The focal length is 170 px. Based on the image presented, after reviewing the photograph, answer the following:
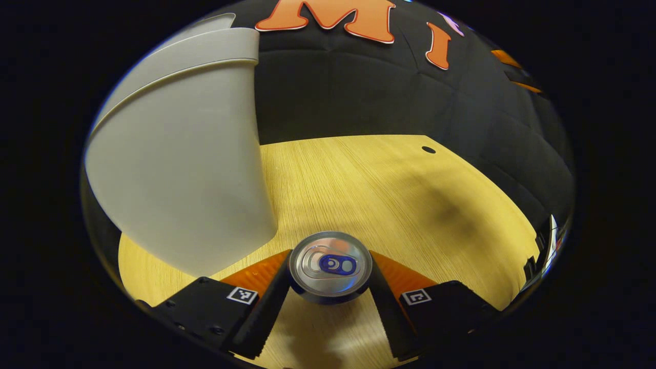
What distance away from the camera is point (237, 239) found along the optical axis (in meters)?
0.195

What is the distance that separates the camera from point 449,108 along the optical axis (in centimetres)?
54.1

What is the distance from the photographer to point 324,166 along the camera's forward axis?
0.419m

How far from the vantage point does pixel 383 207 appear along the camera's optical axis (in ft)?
1.029

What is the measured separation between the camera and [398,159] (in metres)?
0.471

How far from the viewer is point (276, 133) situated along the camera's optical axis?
47.3 cm

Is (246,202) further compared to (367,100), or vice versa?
(367,100)

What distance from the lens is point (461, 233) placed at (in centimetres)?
25.1

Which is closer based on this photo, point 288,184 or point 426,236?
point 426,236

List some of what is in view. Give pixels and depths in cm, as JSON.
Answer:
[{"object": "pop can", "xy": [330, 266], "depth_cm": 11.4}]

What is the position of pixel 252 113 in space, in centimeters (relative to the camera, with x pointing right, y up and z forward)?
(-7.7, 9.0, 13.8)

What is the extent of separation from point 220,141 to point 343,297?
180mm

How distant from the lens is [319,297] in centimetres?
9.7

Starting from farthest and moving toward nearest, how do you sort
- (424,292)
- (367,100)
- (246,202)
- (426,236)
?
(367,100) → (426,236) → (246,202) → (424,292)

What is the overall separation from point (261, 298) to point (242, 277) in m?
0.029

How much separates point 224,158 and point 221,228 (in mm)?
100

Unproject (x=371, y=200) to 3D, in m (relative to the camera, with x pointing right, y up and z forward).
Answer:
(0.088, -0.024, 0.330)

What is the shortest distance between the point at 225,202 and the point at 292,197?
17.5 centimetres
